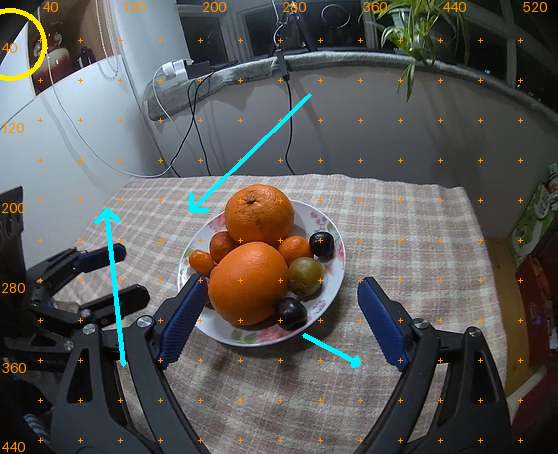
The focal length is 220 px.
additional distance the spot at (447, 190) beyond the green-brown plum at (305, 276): 0.095 meters
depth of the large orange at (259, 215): 0.202 meters
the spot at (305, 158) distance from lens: 0.496 meters
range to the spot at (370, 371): 0.135 meters
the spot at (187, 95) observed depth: 0.442 meters
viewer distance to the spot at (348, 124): 0.401 meters
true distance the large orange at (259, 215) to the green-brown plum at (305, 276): 0.072 meters
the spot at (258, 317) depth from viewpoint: 0.158 meters
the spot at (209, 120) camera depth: 0.493 meters
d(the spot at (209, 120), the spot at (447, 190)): 0.549 meters
